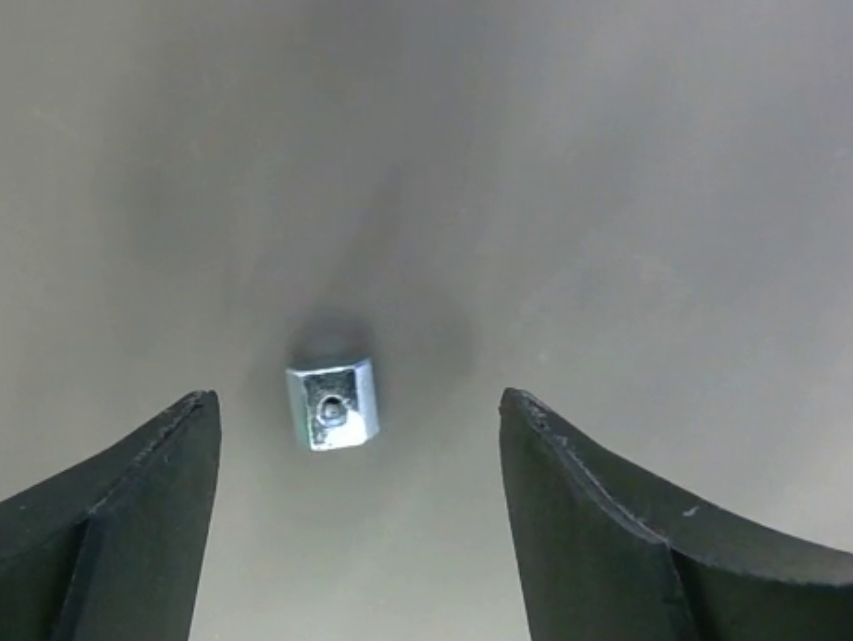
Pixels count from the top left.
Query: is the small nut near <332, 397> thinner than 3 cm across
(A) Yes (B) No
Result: A
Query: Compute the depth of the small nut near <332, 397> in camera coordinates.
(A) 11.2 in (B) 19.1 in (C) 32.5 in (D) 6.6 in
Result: D
